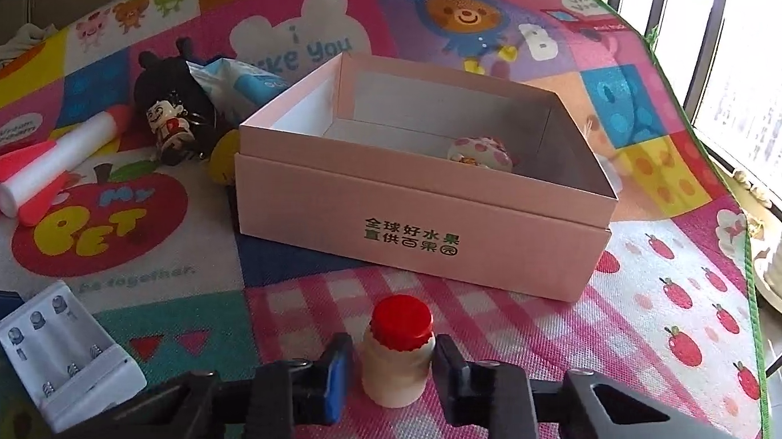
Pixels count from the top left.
Q1. How far into the scene is the pink box seen at column 418, row 223, counting from the camera, in millimetres? No need to be exact. Use a full sentence.
A1. The pink box seen at column 418, row 223 is at a depth of 211 mm.

Q2. Calculate the distance from the spotted toy seen at column 479, row 152 to the red cap seen at column 402, row 321. Use millimetres. No need to be exact. Use a full sentence.
A2. The straight-line distance between the spotted toy seen at column 479, row 152 and the red cap seen at column 402, row 321 is 193 mm.

Q3. which one closer to camera, the red cap seen at column 402, row 321 or the spotted toy seen at column 479, row 152? Use a full sentence.
A3. Of the red cap seen at column 402, row 321 and the spotted toy seen at column 479, row 152, the lower depth value goes to the red cap.

Q4. is the red cap seen at column 402, row 321 over 40 mm wide
Return a boolean.
A4. false

